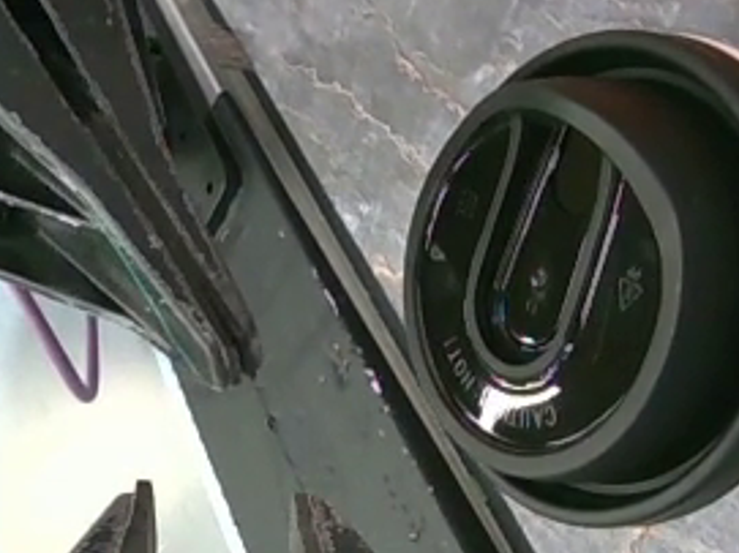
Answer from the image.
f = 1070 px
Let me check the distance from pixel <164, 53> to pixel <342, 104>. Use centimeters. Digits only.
14.7
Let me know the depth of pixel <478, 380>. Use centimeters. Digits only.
20.6
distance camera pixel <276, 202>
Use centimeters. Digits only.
46.3
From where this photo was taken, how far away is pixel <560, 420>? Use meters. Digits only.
0.188
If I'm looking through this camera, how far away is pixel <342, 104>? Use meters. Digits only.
0.433
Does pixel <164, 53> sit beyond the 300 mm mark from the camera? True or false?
true
